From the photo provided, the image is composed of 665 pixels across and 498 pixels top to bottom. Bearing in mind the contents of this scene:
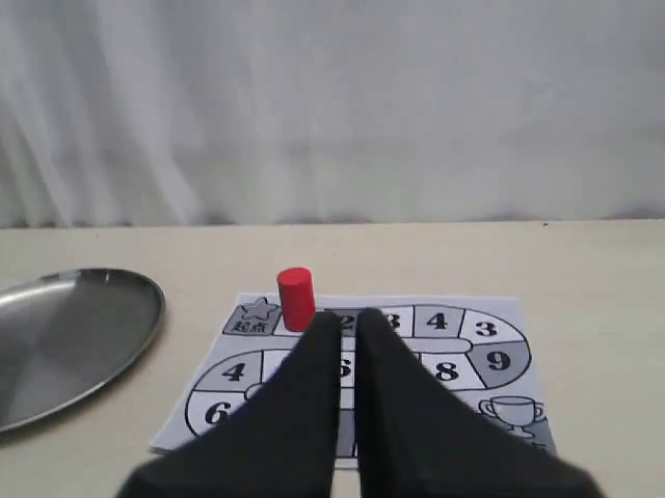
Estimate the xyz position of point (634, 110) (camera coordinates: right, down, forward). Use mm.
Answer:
(354, -138, 604)

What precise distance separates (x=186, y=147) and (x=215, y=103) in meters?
0.080

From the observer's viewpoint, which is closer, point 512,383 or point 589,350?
point 512,383

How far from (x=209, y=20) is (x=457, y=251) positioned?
0.412 metres

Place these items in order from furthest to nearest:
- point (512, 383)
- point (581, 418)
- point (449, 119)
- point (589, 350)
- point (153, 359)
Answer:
1. point (449, 119)
2. point (153, 359)
3. point (589, 350)
4. point (512, 383)
5. point (581, 418)

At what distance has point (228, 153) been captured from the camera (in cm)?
70.2

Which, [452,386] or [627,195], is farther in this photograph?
[627,195]

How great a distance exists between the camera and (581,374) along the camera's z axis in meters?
0.424

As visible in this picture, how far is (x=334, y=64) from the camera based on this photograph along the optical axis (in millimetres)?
628

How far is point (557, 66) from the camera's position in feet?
1.948

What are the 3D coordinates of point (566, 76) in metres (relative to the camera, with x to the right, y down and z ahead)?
(0.272, -0.176, 0.597)

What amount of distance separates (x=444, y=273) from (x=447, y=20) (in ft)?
0.947

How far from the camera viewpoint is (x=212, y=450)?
0.060 meters

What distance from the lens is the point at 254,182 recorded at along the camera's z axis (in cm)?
71.6

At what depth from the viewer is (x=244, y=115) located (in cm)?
67.5

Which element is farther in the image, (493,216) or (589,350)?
(493,216)

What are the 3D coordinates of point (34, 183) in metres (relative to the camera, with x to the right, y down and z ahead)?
(-0.443, -0.068, 0.772)

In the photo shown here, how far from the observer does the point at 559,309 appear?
503 mm

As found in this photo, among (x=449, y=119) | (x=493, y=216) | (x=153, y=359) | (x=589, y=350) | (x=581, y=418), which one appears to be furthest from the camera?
(x=493, y=216)

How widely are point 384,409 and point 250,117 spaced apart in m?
0.635

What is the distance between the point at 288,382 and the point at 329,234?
0.610 metres

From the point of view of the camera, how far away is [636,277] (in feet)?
1.777

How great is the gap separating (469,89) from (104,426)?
519 millimetres
